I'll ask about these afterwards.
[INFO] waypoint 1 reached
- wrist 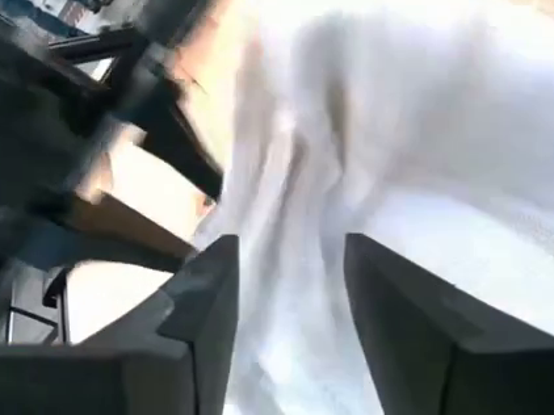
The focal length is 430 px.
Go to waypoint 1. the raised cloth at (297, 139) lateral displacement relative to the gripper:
Right by 12 mm.
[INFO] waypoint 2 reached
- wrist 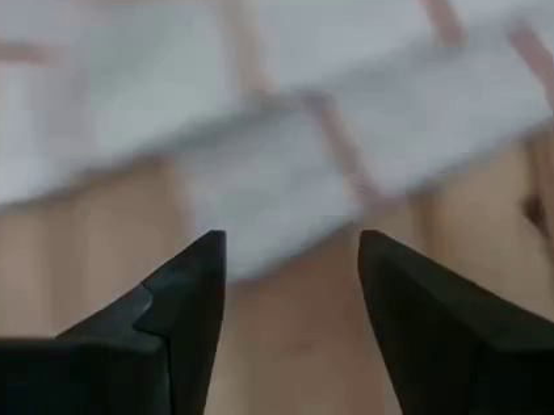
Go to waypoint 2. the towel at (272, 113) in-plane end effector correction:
Left by 6 mm / up by 28 mm.
